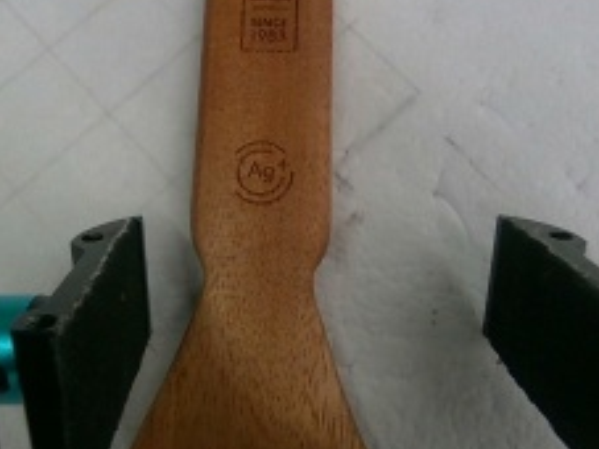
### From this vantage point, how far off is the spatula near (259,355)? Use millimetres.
95 millimetres

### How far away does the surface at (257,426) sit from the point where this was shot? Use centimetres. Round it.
9 centimetres

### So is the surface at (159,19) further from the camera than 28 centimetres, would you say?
No

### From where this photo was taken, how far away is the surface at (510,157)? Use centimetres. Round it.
12 centimetres

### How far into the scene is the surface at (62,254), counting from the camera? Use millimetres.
107 millimetres

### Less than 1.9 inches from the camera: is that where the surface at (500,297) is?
No

